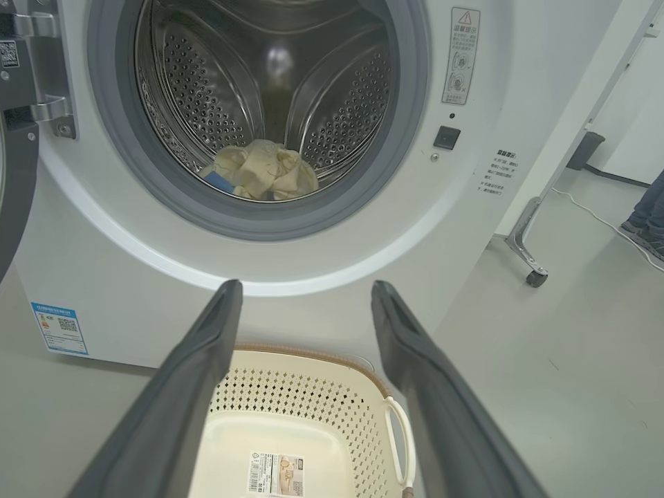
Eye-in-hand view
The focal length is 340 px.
<question>Depth reading at pixel (207, 189)?</question>
<answer>15.6 inches</answer>
<question>Does pixel (437, 165) appear deeper in the image than pixel (570, 198)? Write 1 for yes and 0 for no.</question>
<answer>0</answer>
<question>Between pixel (570, 198) and pixel (437, 165), what's the distance?</question>
<answer>87.4 inches</answer>
<question>Guess how far pixel (68, 276) is from the lens.</question>
<answer>15.6 inches</answer>
<question>Please tell me the depth of pixel (54, 447) as seen from the camera.</question>
<answer>16.0 inches</answer>
